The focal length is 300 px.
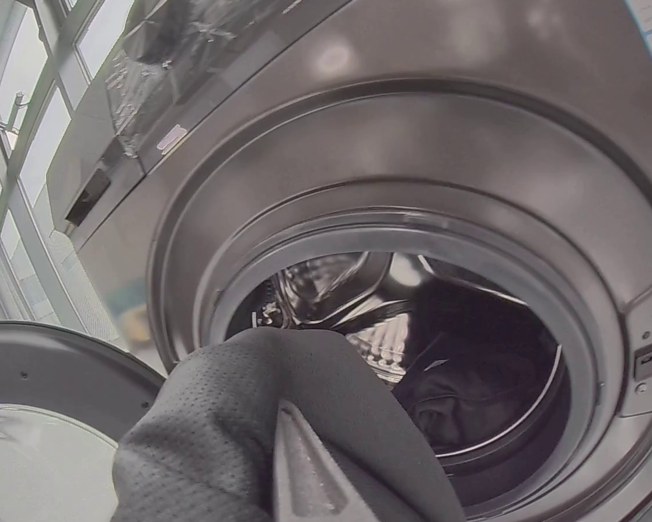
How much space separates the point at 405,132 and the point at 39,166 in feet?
7.68

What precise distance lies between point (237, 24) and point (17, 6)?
7.621 feet

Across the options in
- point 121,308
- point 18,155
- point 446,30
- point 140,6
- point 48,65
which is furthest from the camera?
point 18,155

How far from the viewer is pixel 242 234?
20.2 cm

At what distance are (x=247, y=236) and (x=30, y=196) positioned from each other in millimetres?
2554

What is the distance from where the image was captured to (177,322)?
26.7cm

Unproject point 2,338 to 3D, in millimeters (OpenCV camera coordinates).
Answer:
(-306, 85, 184)

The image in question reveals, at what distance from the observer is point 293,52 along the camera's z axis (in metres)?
0.14

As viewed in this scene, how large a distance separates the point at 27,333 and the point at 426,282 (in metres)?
0.52

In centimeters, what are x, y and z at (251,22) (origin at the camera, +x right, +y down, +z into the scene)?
(-3.4, -12.8, 13.1)

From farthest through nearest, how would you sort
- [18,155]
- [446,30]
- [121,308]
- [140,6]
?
1. [18,155]
2. [121,308]
3. [140,6]
4. [446,30]

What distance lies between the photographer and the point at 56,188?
0.853 ft

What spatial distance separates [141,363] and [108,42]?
59.69 inches

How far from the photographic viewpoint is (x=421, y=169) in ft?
0.49

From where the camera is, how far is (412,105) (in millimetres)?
136

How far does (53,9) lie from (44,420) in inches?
78.52

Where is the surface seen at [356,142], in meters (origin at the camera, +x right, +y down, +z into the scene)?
(0.018, -0.061, 0.153)

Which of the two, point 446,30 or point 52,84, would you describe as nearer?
point 446,30

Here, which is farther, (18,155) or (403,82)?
(18,155)

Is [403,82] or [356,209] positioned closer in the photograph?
[403,82]

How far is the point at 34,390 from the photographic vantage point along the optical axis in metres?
0.19

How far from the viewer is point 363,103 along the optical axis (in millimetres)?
142

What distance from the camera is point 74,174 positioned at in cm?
23.4
